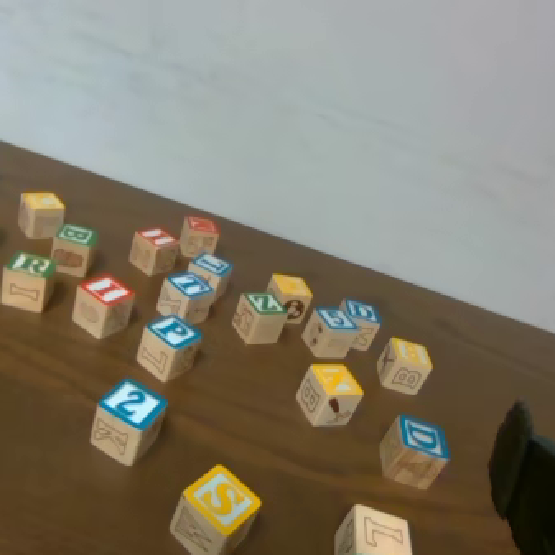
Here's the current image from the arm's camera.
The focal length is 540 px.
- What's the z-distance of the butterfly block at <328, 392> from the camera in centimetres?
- Approximately 35.3 cm
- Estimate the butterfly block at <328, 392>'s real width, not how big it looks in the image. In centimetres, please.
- Approximately 4.4 cm
